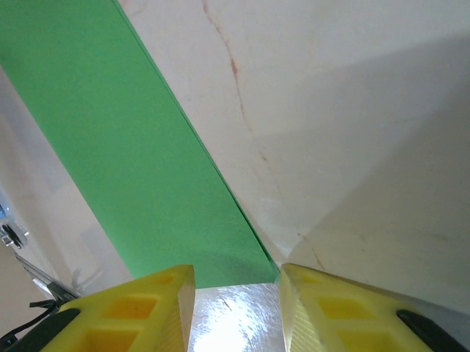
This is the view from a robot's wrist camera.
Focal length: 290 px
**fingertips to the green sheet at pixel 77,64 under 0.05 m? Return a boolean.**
False

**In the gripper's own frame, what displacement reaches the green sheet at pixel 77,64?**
Left 0.059 m, then up 0.062 m, then forward 0.042 m

